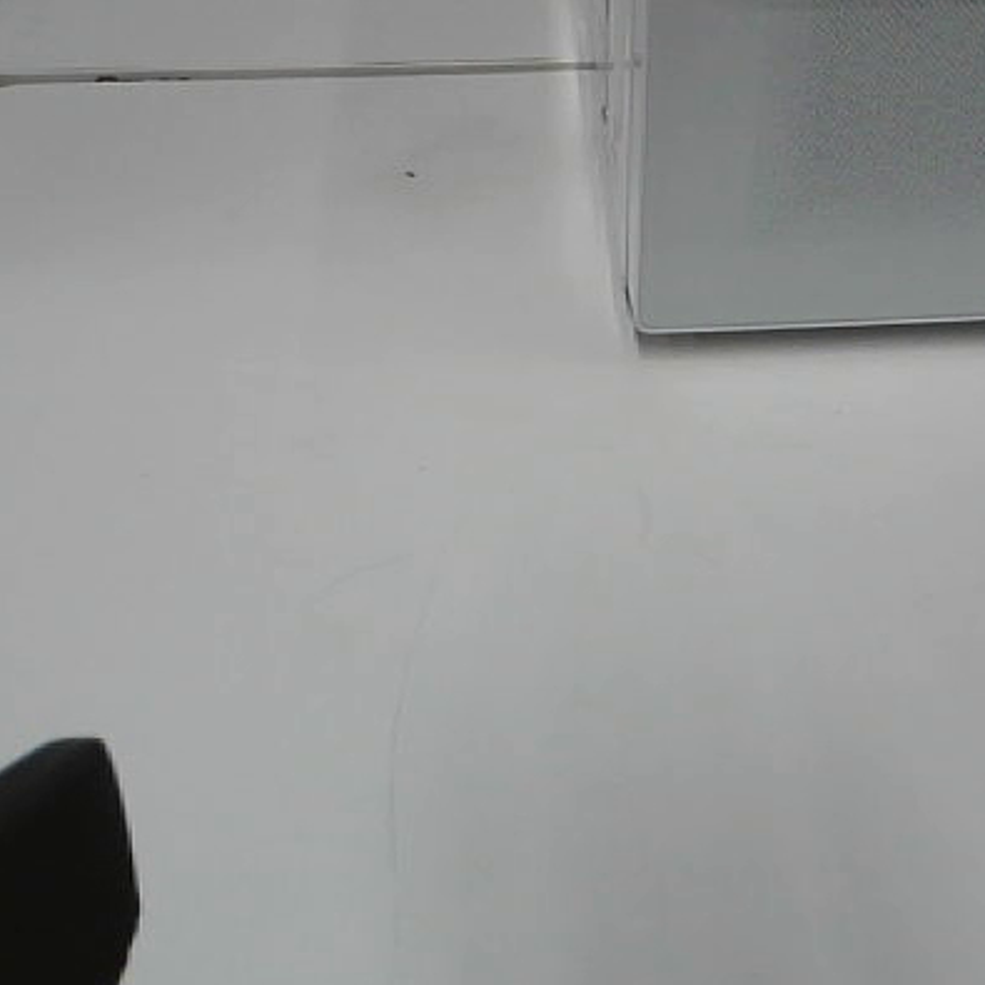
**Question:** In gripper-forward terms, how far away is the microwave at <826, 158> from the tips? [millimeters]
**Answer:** 391 mm

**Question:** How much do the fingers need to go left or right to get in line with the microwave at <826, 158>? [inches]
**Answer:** 3.5 in right

